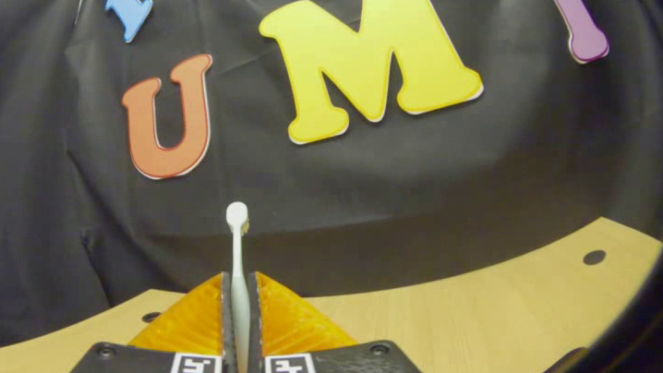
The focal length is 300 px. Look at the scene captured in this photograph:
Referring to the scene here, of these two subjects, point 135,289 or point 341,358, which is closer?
point 341,358

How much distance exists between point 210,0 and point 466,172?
0.703 meters

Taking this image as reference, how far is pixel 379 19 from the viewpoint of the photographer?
1.481ft

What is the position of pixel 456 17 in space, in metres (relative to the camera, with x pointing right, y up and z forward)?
(0.250, 0.310, 0.409)

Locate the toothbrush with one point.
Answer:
[237,265]

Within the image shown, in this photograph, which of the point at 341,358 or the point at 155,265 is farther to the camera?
the point at 155,265

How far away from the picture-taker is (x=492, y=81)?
414 millimetres

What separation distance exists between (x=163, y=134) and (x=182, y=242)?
30.1cm

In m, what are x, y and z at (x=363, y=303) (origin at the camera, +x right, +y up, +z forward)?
(0.074, -0.247, 0.518)

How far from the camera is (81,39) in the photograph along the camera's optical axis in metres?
0.662

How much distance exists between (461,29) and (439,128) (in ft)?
0.667

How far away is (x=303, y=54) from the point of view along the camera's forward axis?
50.3 cm

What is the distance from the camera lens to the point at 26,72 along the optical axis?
20.22 inches

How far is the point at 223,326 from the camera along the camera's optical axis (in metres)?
0.094

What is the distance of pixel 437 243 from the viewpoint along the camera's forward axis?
49.8 cm

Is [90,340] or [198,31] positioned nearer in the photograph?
[90,340]

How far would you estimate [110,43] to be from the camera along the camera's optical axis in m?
0.648

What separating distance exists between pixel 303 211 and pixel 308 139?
148mm
